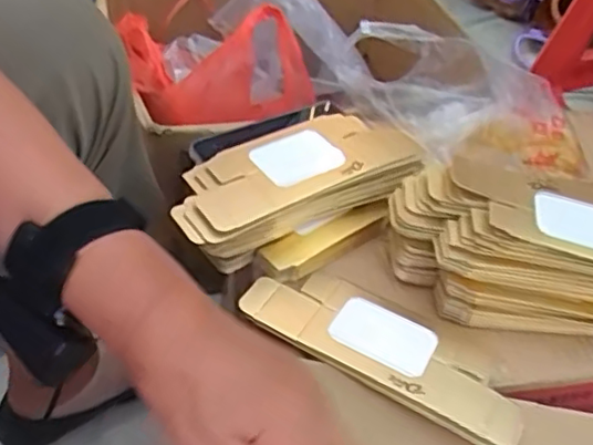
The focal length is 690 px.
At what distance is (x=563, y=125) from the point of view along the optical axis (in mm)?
661

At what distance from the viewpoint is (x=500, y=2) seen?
1457 millimetres

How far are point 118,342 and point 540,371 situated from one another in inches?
13.45

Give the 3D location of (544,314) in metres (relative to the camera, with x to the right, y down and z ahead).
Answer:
(0.184, 0.069, 0.543)

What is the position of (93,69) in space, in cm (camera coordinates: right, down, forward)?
(-13.6, -10.3, 44.6)

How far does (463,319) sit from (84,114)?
1.052 ft

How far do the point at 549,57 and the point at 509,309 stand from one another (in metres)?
0.835

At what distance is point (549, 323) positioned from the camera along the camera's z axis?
54.8 cm

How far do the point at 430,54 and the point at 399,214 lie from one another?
0.221 metres

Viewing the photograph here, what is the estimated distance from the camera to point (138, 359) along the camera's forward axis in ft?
1.035

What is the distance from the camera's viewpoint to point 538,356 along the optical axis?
54.4 cm

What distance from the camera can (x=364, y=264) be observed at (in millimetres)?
583

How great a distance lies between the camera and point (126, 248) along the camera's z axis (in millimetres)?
337

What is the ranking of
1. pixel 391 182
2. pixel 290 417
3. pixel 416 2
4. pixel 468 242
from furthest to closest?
1. pixel 416 2
2. pixel 391 182
3. pixel 468 242
4. pixel 290 417

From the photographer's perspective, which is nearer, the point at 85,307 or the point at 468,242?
the point at 85,307

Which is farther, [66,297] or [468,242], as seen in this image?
[468,242]

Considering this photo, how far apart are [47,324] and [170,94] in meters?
0.448

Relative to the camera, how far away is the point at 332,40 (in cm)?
76.3

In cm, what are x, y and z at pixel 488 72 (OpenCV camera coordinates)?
(18.9, -14.9, 70.4)

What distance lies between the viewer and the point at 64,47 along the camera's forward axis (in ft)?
1.442

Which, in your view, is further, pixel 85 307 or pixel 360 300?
pixel 360 300

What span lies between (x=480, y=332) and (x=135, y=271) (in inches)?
12.49

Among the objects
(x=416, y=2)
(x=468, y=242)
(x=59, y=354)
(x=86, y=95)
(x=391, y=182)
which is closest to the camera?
(x=59, y=354)
